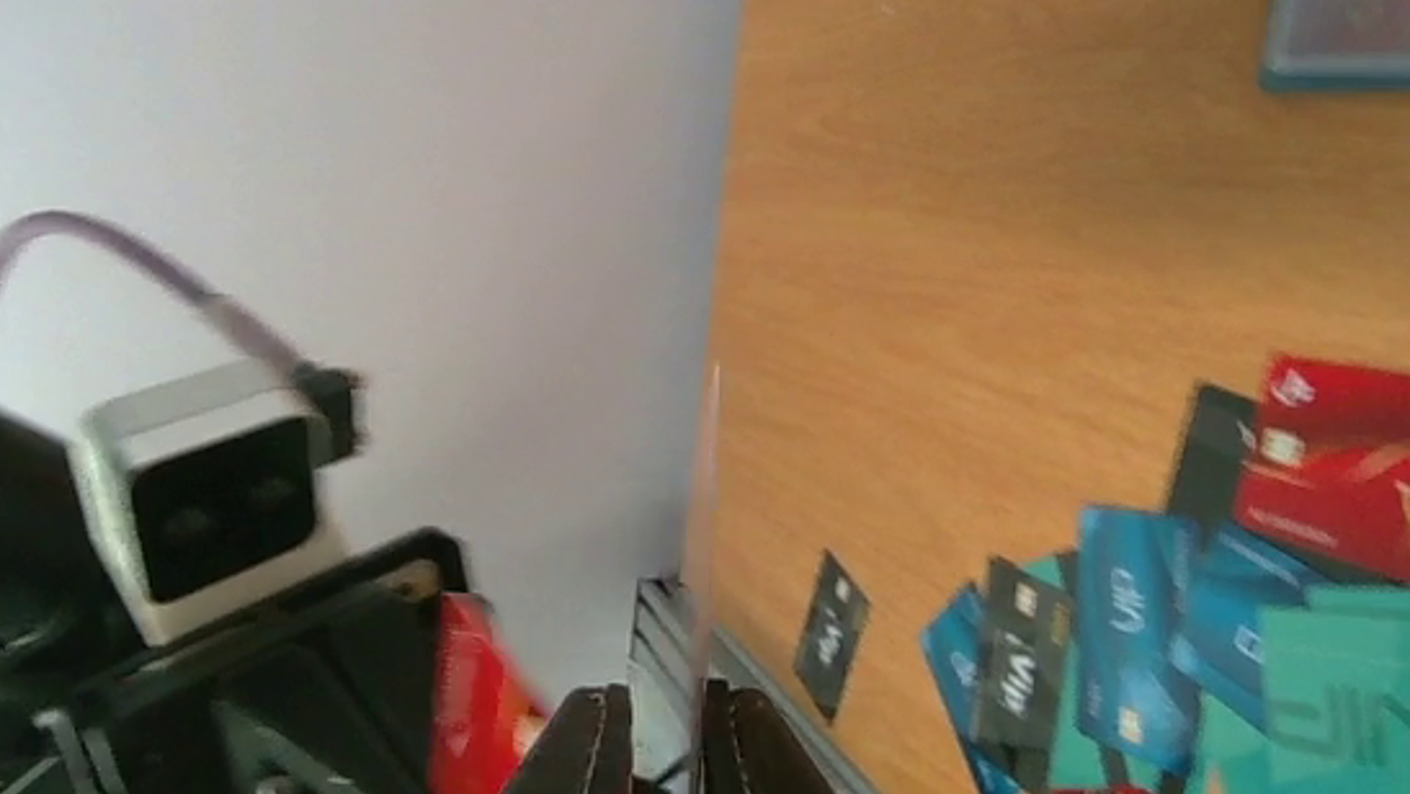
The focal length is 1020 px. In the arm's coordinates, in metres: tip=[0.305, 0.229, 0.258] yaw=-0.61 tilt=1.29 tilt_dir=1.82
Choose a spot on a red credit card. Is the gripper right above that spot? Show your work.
Red credit card: pixel (1370, 465)
Spot straight below the gripper: right of the image
Offset right in the image ≈ -0.098 m
Offset up in the image ≈ 0.051 m
Image right, in the arm's axes = (cos(yaw), sin(yaw)) = (cos(-0.61), sin(-0.61)) = (0.820, -0.573)
Image up, in the arm's axes = (-sin(yaw), cos(yaw)) = (0.573, 0.820)
Move = offset right · image right + offset up · image up = -0.098 · (0.820, -0.573) + 0.051 · (0.573, 0.820) = (-0.051, 0.098) m
Goal = tip + move = (0.305, 0.229) + (-0.051, 0.098) = (0.254, 0.327) m
Length of the move = √((-0.051)² + 0.098²) = 0.110 m
Lined up (within 0.02 m)? 0.110 ≥ 0.02, so no
